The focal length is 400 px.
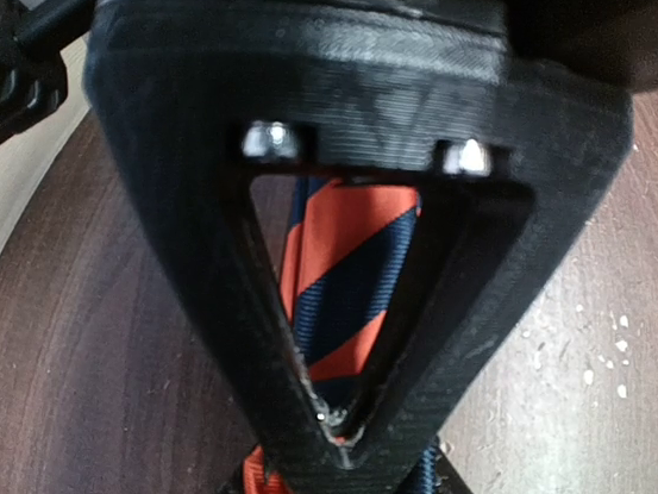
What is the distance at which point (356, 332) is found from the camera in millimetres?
103

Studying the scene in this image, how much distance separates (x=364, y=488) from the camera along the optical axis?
6.2 centimetres

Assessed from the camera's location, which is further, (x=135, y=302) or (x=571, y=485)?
(x=135, y=302)

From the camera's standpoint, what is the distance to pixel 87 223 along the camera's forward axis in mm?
142

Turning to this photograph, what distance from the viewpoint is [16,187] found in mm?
143

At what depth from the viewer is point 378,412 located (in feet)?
0.194

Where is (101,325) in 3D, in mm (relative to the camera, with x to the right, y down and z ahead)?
(-78, 27, 121)

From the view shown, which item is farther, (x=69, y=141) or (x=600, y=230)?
(x=69, y=141)

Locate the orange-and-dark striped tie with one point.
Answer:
[349,285]

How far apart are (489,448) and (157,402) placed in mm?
97

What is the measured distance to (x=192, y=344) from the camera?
11.6 cm

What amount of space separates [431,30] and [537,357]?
0.102 metres

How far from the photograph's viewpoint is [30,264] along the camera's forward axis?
0.446 ft

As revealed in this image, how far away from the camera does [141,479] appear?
97 mm

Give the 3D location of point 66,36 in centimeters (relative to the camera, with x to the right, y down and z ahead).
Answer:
(-4.8, -3.8, 5.5)

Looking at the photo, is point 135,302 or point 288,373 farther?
point 135,302

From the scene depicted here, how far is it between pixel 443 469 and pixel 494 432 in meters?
0.031

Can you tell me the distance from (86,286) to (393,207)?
0.112 meters
